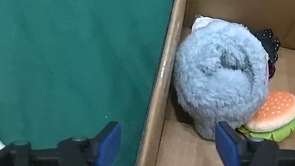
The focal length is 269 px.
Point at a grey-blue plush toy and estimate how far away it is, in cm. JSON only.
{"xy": [221, 79], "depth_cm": 19.4}
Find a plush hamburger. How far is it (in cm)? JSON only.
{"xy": [275, 116], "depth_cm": 21.2}
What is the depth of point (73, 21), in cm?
31.7
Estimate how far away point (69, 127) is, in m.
0.251
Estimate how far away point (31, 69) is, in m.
0.283
